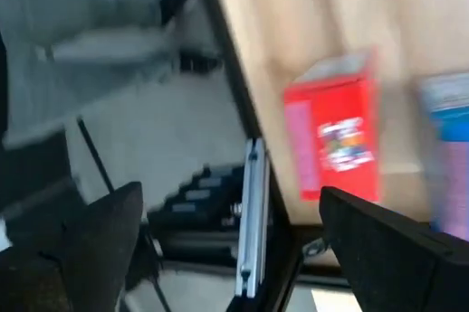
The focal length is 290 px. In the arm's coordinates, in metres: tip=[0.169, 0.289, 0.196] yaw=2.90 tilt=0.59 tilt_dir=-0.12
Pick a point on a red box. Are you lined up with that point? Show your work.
Red box: at (330, 96)
Where the gripper would land: (299, 133)
Gap right in the picture: about 0.013 m
Gap up in the picture: about 0.023 m
Picture right, in the arm's axes = (cos(yaw), sin(yaw)) = (cos(2.90), sin(2.90)) = (-0.971, 0.239)
Picture up, in the arm's axes = (-sin(yaw), cos(yaw)) = (-0.239, -0.971)
Move = gap right * picture right + gap up * picture up = 0.013 * (-0.971, 0.239) + 0.023 * (-0.239, -0.971) = (-0.018, -0.019) m
Target = tip + move = (0.169, 0.289) + (-0.018, -0.019) = (0.151, 0.270) m
Distance to move = sqrt((-0.018)^2 + (-0.019)^2) = 0.026 m
Lined up (within 0.02 m)? 0.026 >= 0.02, so no
